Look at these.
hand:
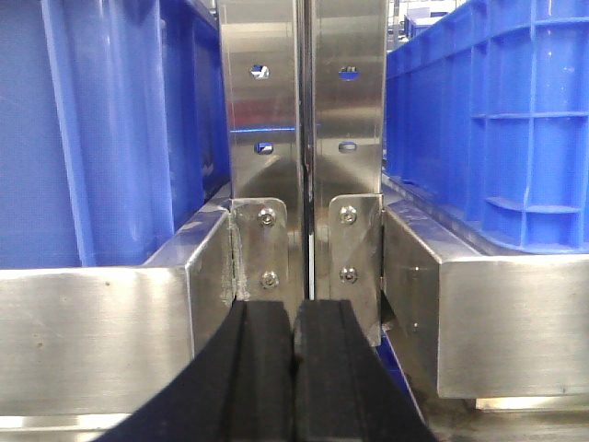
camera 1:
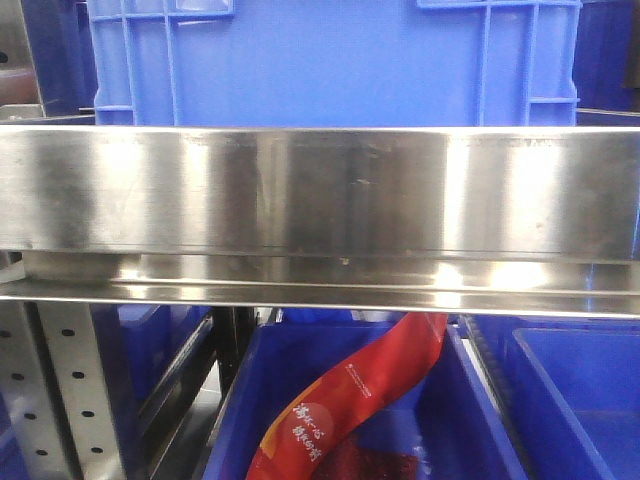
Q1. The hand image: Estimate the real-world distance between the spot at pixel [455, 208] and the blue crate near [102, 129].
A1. 25.2 centimeters

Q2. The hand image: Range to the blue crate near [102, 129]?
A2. 24.2 centimeters

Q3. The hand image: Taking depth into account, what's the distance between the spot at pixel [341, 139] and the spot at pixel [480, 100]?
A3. 9.4 centimeters

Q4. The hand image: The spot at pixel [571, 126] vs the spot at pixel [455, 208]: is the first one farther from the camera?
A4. no

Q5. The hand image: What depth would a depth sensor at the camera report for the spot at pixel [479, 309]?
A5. 21.9 centimeters

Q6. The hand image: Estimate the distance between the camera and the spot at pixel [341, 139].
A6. 31.5 centimeters

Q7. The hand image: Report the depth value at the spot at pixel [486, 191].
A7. 29.5 centimeters

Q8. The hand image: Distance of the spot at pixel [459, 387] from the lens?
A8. 22.1 centimeters

